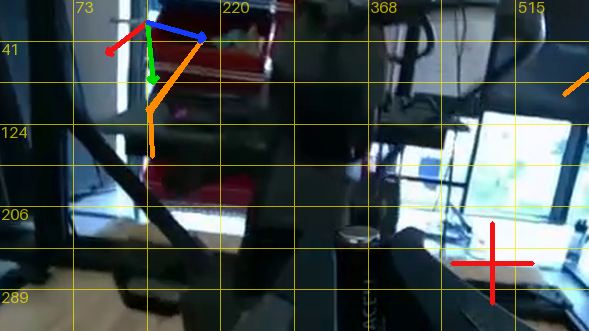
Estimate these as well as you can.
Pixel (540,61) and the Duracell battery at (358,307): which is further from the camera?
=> pixel (540,61)
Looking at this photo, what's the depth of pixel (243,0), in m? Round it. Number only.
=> 2.2
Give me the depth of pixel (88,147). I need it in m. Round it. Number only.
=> 0.7
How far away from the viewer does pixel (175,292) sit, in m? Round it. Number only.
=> 0.3
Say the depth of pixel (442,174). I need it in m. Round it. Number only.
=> 3.4
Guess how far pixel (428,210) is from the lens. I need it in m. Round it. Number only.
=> 3.4
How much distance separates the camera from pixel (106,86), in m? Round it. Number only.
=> 3.0
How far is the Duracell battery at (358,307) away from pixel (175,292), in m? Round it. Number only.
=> 0.2
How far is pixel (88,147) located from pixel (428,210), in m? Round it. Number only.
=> 3.1
